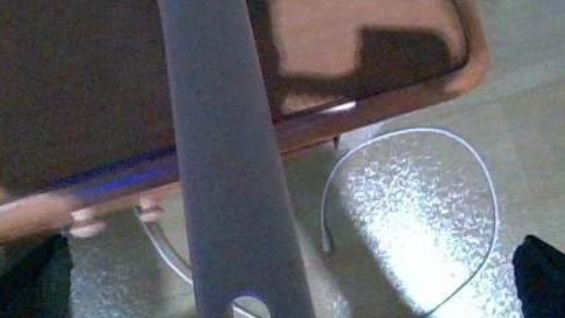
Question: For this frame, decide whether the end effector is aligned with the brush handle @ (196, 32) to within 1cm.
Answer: Nope

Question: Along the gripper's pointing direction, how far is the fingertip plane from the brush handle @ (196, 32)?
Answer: 65mm

